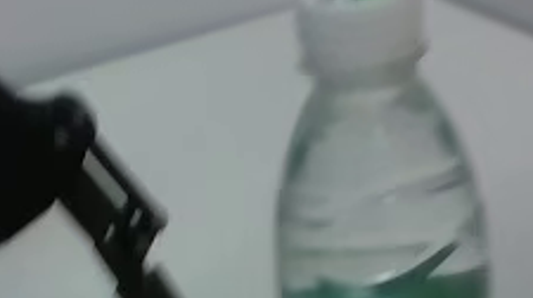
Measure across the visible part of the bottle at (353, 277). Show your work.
True span ≈ 5.7 cm
Edge pixels: (279, 284), (487, 267)
Apparent span = √((487 - 279)² + (284 - 267)²) = 209 px
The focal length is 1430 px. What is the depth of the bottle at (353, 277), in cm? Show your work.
Distance from the camera = focal length × true span / apparent span = 1430 × 5.7 / 209 = 39.0 cm
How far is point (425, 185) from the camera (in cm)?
37.8
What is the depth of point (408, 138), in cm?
37.5
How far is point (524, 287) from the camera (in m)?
0.574
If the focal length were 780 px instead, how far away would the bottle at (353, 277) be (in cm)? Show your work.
Distance from the camera = focal length × true span / apparent span = 780 × 5.7 / 209 = 21.3 cm
